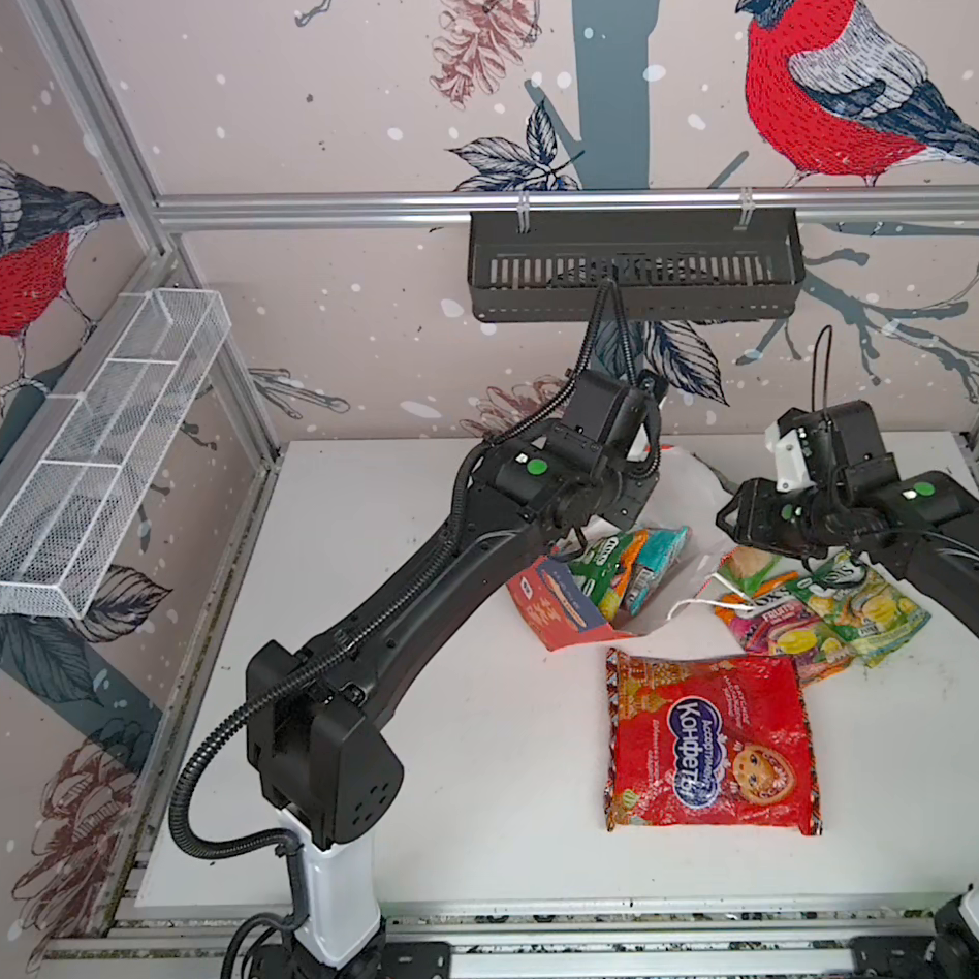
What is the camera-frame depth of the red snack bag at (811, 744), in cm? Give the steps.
Edges: (797, 655), (825, 832)
True size ≈ 20.3 cm
Size in the image = √((825 − 797)² + (832 − 655)²) = 179 px
Focal length ≈ 750 px
Distance = focal length × true size ÷ size in the image = 750 × 20.3 ÷ 179 = 85.1 cm
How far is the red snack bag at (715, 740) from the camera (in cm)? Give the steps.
Edges: (712, 830), (718, 650)
True size ≈ 21.3 cm
Size in the image = √((718 − 712)² + (830 − 650)²) = 180 px
Distance = focal length × true size ÷ size in the image = 750 × 21.3 ÷ 180 = 88.8 cm
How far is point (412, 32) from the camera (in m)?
0.830
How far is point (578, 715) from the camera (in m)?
0.924
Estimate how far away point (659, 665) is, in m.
0.936
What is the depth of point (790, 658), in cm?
92.9
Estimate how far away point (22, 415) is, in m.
0.759
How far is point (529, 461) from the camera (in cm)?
57.6
